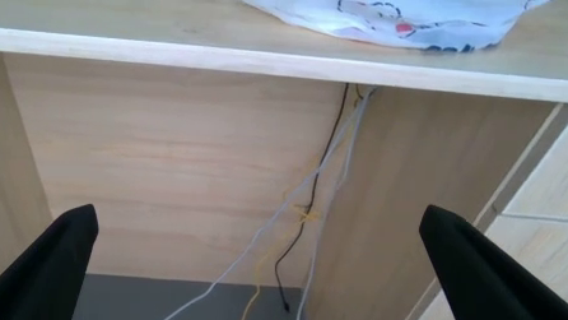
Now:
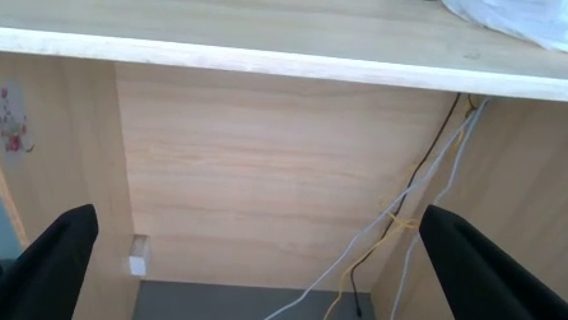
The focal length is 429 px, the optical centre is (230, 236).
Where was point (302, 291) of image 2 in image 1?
[231, 285]
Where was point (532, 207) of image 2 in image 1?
[396, 195]
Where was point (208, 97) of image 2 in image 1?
[98, 87]
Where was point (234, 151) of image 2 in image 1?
[136, 142]
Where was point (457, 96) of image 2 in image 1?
[346, 86]
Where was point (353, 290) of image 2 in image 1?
[277, 284]
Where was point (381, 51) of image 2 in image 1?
[83, 23]
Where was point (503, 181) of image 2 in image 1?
[380, 170]
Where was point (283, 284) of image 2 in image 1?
[212, 279]
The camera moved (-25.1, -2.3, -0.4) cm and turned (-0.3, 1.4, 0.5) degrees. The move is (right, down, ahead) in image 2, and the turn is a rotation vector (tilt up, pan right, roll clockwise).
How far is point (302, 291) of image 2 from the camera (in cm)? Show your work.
In image 1: (231, 285)
Lens distortion: small
With the camera's turn undone = (231, 285) rotated by (0.3, -1.4, -0.5) degrees = (221, 283)
Parallax in x = 221 − 302 = -81 px
Pixels from centre = 221 − 230 = -9 px
Depth = (focal length × move right − pixels from centre × move ahead) ÷ parallax = (429 × (-25.1) − (-9) × (-0.4)) ÷ (-81) = (-10767.9 − 3.6) ÷ (-81) = -10771.5 ÷ (-81) = 133.0 cm
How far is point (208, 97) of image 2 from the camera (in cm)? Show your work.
In image 1: (98, 87)
Lens distortion: small
With the camera's turn undone = (98, 87) rotated by (0.3, -1.4, -0.5) degrees = (85, 85)
Parallax in x = 85 − 208 = -123 px
Pixels from centre = 85 − 230 = -145 px
Depth = (focal length × move right − pixels from centre × move ahead) ÷ parallax = (429 × (-25.1) − (-145) × (-0.4)) ÷ (-123) = (-10767.9 − 58) ÷ (-123) = -10825.9 ÷ (-123) = 88.0 cm
